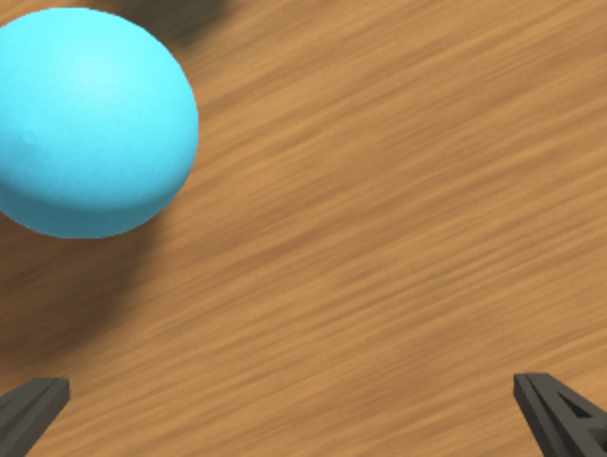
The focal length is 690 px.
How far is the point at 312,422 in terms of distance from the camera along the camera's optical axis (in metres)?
0.17

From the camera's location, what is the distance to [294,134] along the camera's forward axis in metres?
0.15

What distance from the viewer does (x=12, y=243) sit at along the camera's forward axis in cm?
16.2

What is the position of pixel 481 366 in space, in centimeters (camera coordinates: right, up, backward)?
(4.2, -3.3, -16.0)

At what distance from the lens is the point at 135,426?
0.560 ft

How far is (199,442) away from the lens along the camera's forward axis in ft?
0.56

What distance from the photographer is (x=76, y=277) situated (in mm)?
163

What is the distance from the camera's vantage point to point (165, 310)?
163 mm

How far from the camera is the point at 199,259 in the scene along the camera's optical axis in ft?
0.52

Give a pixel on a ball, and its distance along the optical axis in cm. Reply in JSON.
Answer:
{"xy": [76, 124], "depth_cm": 11.2}
